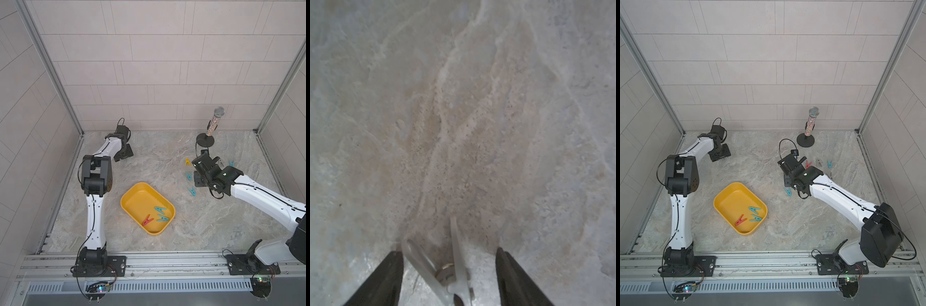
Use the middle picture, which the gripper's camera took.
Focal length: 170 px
> Where does the grey peg at pixel <457, 254> sit laterally compared with the fingertips?
0.3 cm to the right
